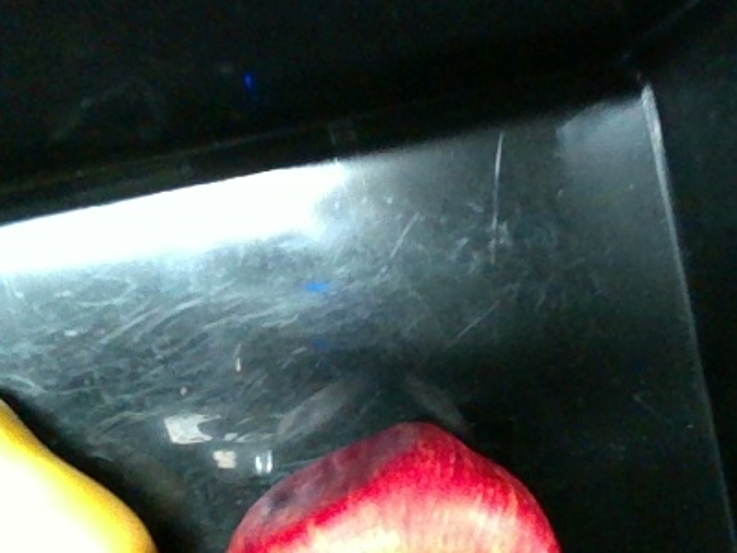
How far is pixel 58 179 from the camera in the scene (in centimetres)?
17.9

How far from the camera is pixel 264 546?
12.1 centimetres

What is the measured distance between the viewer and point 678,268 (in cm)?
18.7

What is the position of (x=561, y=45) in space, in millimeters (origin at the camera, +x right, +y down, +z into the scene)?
(45, -53, 164)

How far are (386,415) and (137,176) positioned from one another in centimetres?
8.4

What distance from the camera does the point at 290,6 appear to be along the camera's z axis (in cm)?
11.4

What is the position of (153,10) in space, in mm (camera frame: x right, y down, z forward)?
(-30, -37, 107)

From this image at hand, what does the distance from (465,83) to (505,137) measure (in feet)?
0.059

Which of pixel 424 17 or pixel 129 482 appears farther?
pixel 129 482

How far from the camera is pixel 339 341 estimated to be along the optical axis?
0.183m

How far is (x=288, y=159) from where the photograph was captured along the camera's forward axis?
0.182 m

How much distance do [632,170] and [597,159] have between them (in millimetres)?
10

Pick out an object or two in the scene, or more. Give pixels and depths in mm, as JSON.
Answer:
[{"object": "tray floor", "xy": [614, 365], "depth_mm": 187}, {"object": "banana", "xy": [45, 552], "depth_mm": 155}]

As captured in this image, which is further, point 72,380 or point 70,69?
point 72,380

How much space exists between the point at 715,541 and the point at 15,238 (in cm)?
20.0

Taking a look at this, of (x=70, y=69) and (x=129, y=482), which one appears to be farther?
(x=129, y=482)

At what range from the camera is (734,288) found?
0.167 metres

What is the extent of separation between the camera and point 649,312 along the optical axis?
0.614 ft
